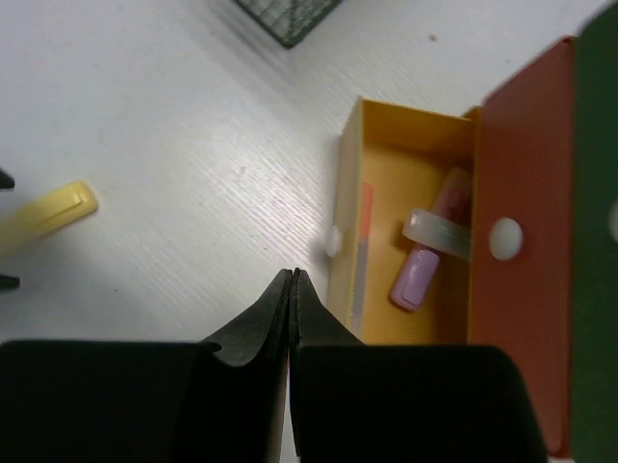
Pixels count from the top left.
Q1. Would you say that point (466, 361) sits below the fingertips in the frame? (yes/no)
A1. Yes

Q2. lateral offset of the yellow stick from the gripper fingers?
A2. Left by 0.170 meters

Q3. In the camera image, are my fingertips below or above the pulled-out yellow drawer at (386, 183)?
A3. Below

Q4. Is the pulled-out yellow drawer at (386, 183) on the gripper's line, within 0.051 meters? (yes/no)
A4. No

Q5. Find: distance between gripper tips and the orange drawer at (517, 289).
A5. About 0.114 meters

